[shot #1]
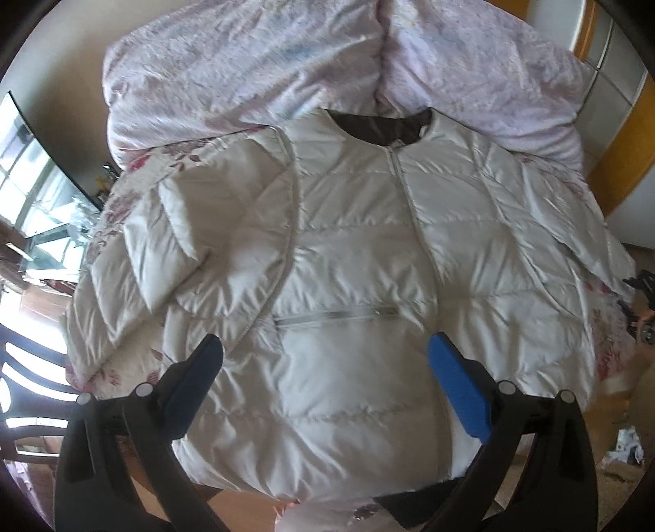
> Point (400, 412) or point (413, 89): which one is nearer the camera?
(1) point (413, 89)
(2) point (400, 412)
2
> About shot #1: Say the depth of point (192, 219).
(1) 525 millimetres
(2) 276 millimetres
2
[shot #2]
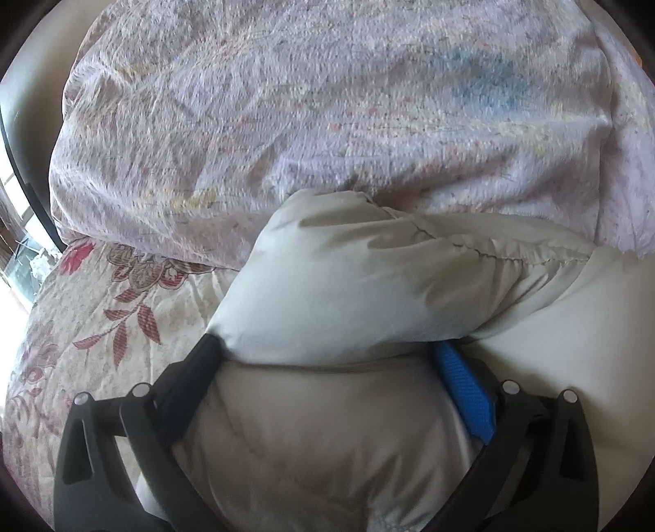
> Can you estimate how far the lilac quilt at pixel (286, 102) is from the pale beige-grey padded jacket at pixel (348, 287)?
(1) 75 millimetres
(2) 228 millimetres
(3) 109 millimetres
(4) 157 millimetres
3
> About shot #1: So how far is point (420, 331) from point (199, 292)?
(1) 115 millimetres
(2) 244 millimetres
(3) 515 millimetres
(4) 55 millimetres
2
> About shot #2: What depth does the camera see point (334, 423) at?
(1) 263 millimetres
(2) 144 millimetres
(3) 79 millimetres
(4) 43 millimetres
3
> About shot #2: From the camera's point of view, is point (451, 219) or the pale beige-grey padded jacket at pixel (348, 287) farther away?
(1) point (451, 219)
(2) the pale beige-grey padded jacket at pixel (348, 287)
1
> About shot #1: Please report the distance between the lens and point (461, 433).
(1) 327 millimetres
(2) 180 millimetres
2
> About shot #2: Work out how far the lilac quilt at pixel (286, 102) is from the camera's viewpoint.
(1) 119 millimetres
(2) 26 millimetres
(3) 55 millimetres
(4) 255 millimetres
1
